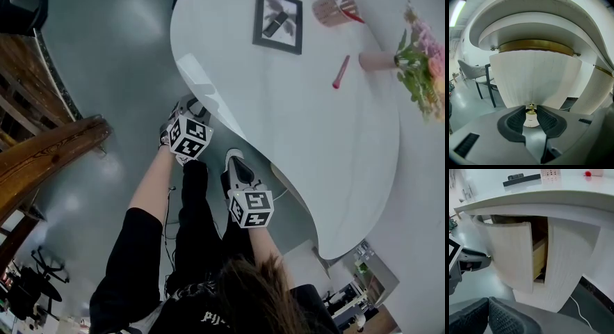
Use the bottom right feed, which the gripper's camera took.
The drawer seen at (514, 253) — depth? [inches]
About 6.4 in
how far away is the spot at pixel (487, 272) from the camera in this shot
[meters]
About 0.988 m
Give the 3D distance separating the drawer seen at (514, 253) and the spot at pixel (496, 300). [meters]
About 0.088 m
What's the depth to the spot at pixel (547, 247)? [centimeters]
About 25.2 cm
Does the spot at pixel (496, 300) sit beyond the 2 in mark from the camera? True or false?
True
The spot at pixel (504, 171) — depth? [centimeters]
About 83.2 cm
